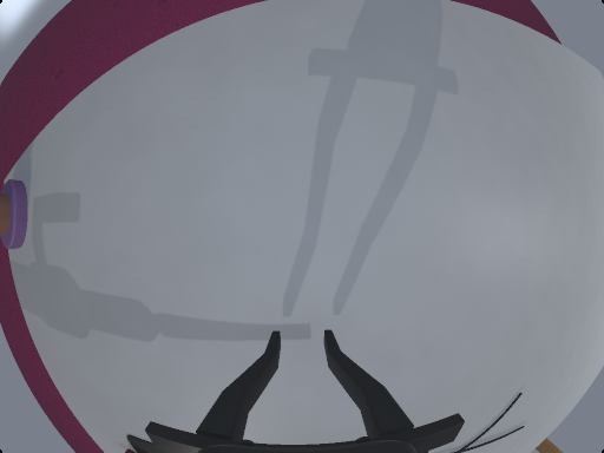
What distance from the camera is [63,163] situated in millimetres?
139

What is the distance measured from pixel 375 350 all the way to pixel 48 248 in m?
0.33

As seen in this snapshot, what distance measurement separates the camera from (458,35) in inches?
5.51

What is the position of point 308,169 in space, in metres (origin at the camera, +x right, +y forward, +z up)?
(0.004, 0.142, 0.036)

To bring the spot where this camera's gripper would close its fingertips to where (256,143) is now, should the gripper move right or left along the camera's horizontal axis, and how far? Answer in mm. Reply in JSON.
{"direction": "left", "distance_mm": 29}

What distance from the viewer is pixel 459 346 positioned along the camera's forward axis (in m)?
0.15

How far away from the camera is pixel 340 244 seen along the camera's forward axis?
5.64 inches

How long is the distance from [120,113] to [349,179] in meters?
0.19

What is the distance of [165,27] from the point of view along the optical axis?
3.198 feet

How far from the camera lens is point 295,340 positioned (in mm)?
144

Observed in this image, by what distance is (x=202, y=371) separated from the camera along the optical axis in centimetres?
14.5

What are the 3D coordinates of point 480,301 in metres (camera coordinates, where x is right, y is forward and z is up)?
(0.147, 0.146, -0.062)

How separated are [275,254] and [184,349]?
10.5 centimetres

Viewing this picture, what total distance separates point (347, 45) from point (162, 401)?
1.127 feet

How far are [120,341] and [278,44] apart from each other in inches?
10.94

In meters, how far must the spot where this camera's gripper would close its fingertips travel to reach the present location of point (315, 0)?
0.27

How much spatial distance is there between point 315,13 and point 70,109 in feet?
0.87

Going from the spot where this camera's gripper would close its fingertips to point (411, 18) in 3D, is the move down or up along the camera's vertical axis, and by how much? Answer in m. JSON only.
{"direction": "up", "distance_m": 0.265}

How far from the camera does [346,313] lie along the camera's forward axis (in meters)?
0.14

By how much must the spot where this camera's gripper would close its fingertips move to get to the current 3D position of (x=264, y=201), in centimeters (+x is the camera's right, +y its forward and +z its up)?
(-2.3, 0.8, 8.6)

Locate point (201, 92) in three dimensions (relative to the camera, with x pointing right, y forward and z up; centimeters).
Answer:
(-7.3, 14.0, 9.7)

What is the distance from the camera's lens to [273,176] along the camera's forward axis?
0.14 m
